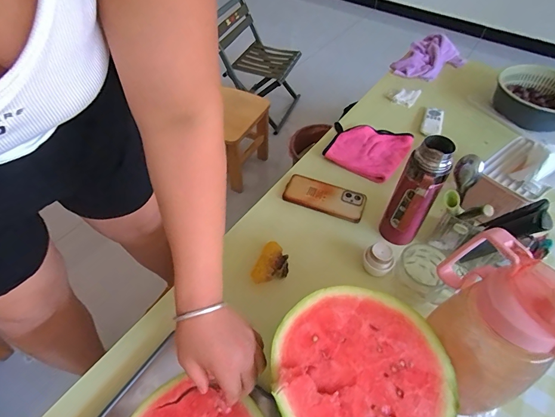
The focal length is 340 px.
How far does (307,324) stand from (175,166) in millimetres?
244

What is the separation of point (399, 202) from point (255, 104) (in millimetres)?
856

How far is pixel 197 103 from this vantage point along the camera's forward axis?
324 millimetres

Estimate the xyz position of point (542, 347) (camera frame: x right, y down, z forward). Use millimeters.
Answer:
(256, 134, 330)

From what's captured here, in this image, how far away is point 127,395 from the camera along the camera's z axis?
46.1 centimetres

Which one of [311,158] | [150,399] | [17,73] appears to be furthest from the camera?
[311,158]

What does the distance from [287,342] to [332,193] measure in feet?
1.219

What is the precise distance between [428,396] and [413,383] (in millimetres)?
18

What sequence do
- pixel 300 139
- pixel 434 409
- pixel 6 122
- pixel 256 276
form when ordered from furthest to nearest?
pixel 300 139, pixel 256 276, pixel 434 409, pixel 6 122

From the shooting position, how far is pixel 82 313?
2.511ft

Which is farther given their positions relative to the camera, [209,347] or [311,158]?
[311,158]

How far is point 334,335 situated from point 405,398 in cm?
9.9

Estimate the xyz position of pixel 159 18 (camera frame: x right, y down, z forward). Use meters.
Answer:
(-0.088, -0.141, 0.253)

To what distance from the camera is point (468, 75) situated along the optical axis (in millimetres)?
1051

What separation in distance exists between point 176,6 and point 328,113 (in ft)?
4.838

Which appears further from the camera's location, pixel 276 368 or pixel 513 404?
pixel 513 404

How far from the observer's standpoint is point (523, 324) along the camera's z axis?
0.336 metres

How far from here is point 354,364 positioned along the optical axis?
399 millimetres

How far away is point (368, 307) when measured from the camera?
437 millimetres

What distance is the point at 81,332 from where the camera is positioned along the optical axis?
2.504ft

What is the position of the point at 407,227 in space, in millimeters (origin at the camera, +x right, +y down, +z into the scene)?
(228, 33, 597)

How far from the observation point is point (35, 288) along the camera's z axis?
571 millimetres
